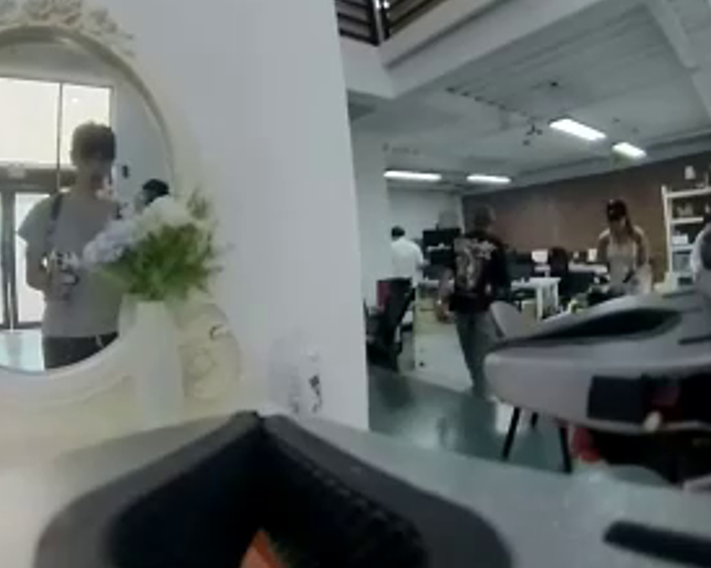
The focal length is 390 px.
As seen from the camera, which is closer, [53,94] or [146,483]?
[146,483]

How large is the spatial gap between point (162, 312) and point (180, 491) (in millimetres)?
516

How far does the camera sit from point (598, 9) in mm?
1958

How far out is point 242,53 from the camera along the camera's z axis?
0.70 meters

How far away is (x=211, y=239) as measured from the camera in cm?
53.6

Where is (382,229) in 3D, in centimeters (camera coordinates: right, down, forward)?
(33.9, -65.2, 476.9)

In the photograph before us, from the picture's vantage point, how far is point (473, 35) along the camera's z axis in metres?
2.54

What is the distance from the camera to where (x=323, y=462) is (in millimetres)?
85

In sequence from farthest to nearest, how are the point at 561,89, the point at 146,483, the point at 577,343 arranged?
the point at 561,89, the point at 577,343, the point at 146,483

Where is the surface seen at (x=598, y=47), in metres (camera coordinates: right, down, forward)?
(2.112, -1.834, 2.767)

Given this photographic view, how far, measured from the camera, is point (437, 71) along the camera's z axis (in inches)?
112.33

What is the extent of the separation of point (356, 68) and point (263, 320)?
2817mm

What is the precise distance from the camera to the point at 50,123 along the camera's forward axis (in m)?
0.48

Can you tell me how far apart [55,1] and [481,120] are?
4.52 m

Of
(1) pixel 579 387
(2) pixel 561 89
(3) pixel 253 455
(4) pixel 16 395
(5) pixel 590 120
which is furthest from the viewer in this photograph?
(5) pixel 590 120

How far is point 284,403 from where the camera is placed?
805 mm

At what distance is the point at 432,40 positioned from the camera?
2.75m

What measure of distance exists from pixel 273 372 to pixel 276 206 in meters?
0.34

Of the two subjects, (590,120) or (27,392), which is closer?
(27,392)

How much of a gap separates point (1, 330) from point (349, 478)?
65.6 centimetres

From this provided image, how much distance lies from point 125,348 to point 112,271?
0.15 metres

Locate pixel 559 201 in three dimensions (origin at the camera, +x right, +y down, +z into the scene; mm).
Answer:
(2965, -1106, 5479)

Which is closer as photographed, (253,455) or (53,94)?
(253,455)
